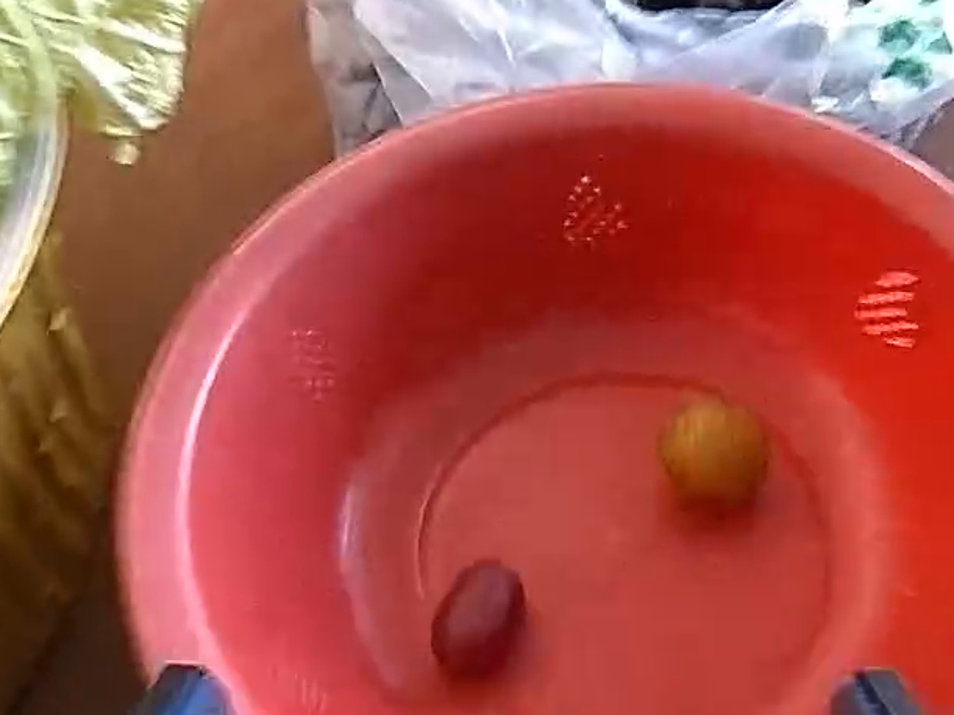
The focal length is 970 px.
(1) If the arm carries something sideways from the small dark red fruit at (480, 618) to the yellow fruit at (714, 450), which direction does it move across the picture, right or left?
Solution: right
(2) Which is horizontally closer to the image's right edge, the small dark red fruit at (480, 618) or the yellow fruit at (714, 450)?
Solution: the yellow fruit
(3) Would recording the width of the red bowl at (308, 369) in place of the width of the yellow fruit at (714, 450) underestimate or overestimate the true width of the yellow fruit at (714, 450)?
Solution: overestimate
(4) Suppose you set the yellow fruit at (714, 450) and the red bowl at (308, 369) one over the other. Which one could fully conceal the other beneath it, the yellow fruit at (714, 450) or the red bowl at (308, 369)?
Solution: the red bowl
